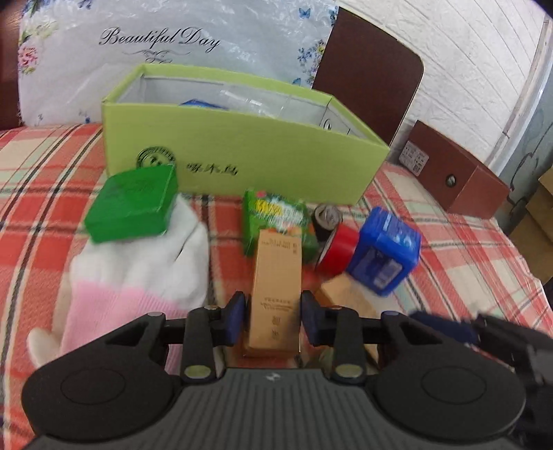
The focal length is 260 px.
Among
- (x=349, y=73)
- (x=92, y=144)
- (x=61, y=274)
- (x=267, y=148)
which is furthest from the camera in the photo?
(x=349, y=73)

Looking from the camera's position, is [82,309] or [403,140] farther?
[403,140]

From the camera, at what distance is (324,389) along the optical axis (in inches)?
2.08

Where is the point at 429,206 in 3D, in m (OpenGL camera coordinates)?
(0.273, 0.048, -0.388)

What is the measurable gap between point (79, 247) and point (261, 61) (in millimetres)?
326

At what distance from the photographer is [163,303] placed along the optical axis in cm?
13.3

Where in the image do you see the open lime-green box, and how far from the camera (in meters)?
(242,152), 0.212 meters

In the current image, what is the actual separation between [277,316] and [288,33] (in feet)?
1.189

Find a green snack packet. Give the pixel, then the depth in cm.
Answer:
[277, 218], 21.7 cm

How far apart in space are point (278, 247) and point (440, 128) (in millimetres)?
589

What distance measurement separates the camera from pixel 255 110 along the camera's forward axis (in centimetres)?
33.1

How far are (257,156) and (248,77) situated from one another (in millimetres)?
160

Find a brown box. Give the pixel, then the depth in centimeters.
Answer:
(460, 173), 36.4 centimeters

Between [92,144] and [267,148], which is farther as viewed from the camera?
[92,144]

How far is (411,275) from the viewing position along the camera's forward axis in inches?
9.97

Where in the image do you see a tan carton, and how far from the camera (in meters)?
[277,280], 0.144 meters

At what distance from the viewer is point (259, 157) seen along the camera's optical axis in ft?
0.721

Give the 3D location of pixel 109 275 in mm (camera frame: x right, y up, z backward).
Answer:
(-99, -25, -131)

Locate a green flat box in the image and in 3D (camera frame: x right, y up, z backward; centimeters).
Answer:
(133, 203), at (-8.9, 2.0, -14.7)

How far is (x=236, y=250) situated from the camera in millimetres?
203

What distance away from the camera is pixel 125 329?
7.8 cm

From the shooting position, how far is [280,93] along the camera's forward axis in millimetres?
321
